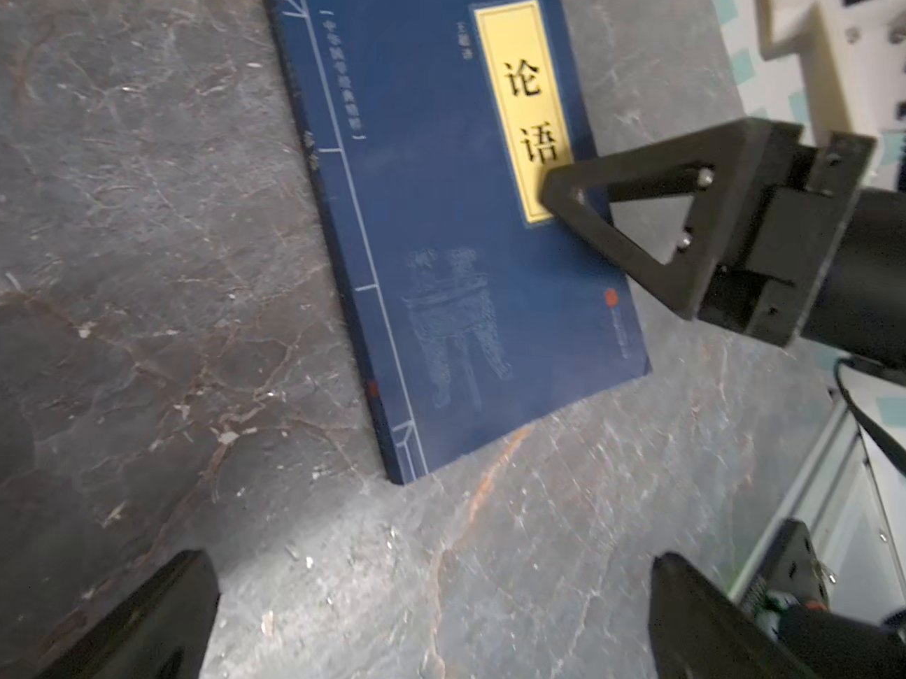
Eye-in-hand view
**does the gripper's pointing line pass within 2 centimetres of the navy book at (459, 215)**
no

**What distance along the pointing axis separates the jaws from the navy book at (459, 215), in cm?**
13.1 centimetres

